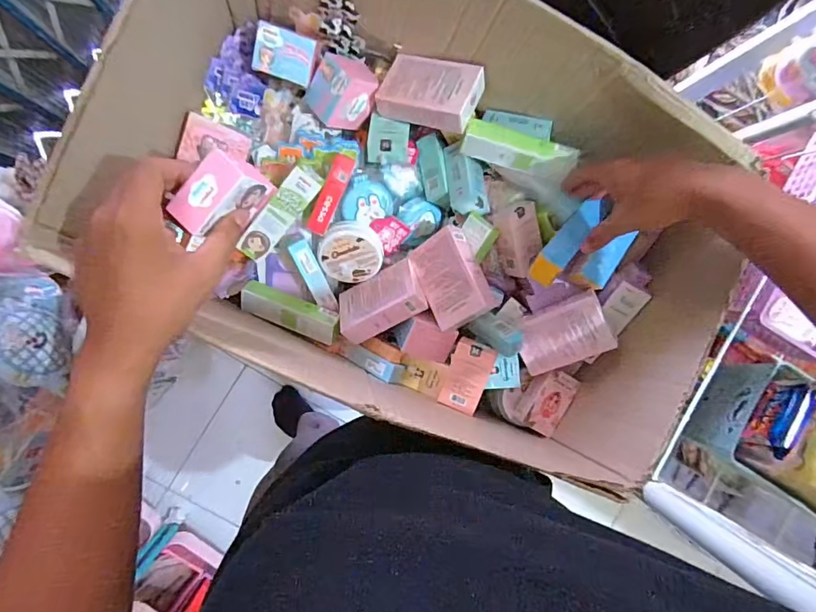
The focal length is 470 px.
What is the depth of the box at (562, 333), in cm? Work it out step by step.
Opposite edges: (520, 355), (605, 318)
Real span ≈ 11.1 cm
Span in the image = √((605 - 520)² + (355 - 318)²) = 93 px
Distance = focal length · real span / span in the image = 470 · 11.1 / 93 = 56.1 cm
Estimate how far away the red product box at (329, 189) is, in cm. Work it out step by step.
Opposite edges: (347, 155), (314, 234)
Real span ≈ 10.1 cm
Span in the image = √((347 - 314)² + (234 - 155)²) = 86 px
Distance = focal length · real span / span in the image = 470 · 10.1 / 86 = 55.2 cm
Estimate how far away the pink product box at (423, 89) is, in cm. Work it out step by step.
Opposite edges: (383, 78), (478, 104)
Real span ≈ 11.0 cm
Span in the image = √((478 - 383)² + (104 - 78)²) = 98 px
Distance = focal length · real span / span in the image = 470 · 11.0 / 98 = 52.8 cm
